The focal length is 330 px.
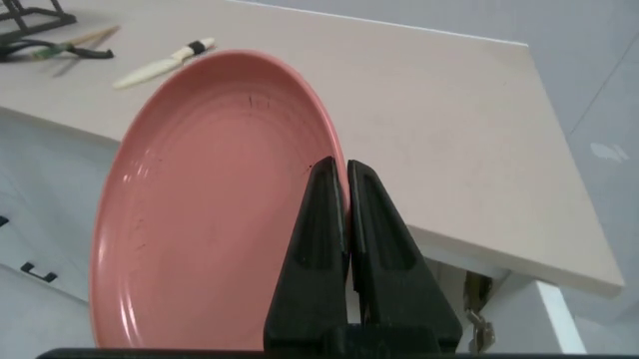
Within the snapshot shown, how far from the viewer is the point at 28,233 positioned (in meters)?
0.718

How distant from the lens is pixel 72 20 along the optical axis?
64.7 centimetres

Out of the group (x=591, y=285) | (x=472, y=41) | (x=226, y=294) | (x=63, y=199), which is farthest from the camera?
(x=472, y=41)

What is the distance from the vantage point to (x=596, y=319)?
1.028 meters

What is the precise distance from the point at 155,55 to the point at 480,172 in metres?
0.550

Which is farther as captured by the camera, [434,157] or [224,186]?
[434,157]

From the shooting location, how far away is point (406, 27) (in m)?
0.731

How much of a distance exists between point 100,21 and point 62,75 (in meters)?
0.286

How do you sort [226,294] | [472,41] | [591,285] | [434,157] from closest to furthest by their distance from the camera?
[226,294] → [591,285] → [434,157] → [472,41]

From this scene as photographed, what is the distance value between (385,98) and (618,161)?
0.651 metres

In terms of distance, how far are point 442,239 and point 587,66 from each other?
641 millimetres

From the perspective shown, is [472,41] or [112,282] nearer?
[112,282]

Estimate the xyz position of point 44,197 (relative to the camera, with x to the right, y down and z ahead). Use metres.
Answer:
(-0.463, 0.036, 0.547)

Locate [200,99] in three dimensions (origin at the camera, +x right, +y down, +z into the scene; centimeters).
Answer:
(-6.6, -4.4, 18.2)

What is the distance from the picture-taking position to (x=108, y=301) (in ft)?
0.590

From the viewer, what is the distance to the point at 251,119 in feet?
0.553

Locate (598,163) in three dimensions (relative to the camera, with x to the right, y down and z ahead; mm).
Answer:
(668, -33, 764)

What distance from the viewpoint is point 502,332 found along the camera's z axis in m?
0.313

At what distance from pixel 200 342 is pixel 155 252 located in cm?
6.2

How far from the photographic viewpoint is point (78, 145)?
1.296 feet

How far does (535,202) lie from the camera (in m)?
0.345

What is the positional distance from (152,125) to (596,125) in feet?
2.945

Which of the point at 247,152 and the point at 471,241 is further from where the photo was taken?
the point at 471,241
